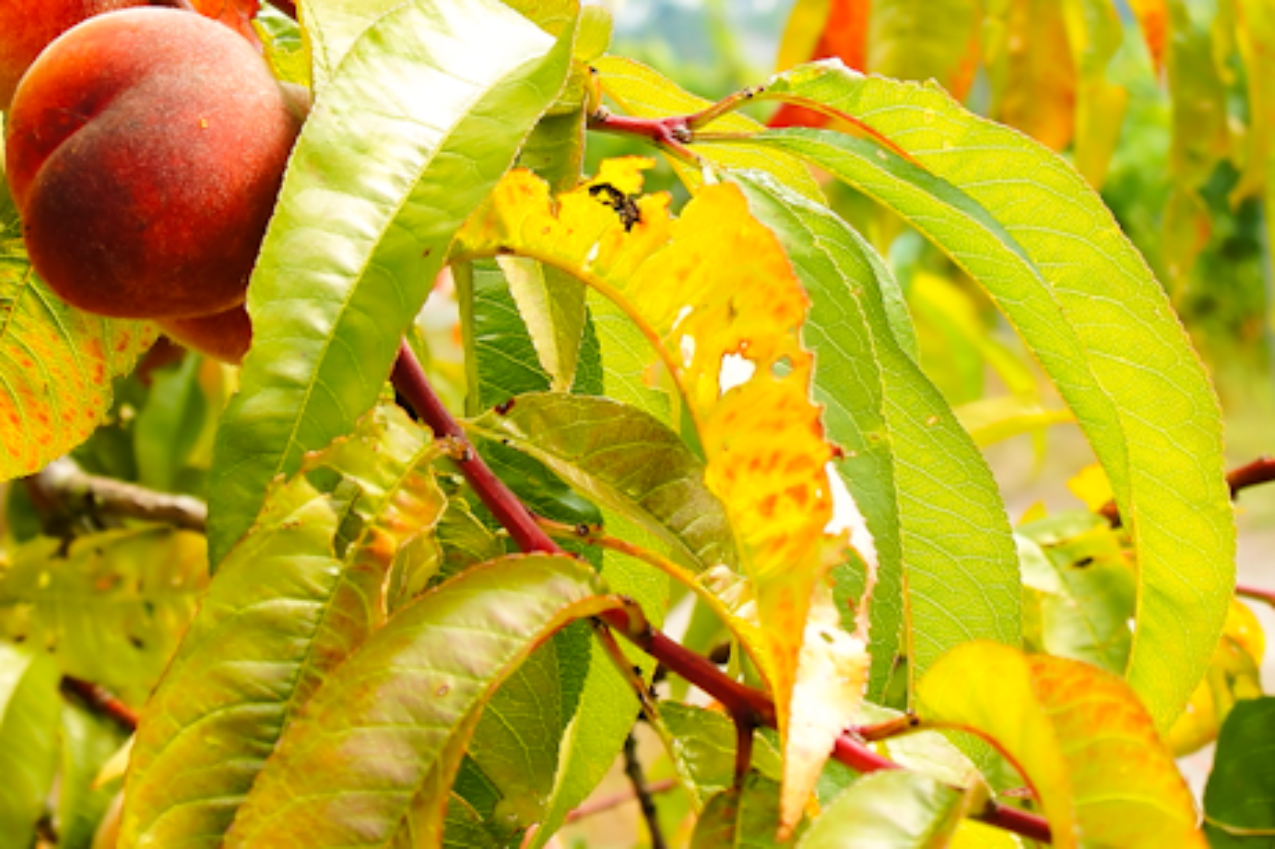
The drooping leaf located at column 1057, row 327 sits 0.467 meters from the camera.
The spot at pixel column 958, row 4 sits 1.010 meters from the camera.
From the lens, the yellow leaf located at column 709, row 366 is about 0.405 meters away.
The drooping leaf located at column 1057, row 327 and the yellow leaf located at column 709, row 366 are 0.098 meters apart.
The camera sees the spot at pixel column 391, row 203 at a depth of 0.383 meters.
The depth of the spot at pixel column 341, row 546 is 0.407 meters.
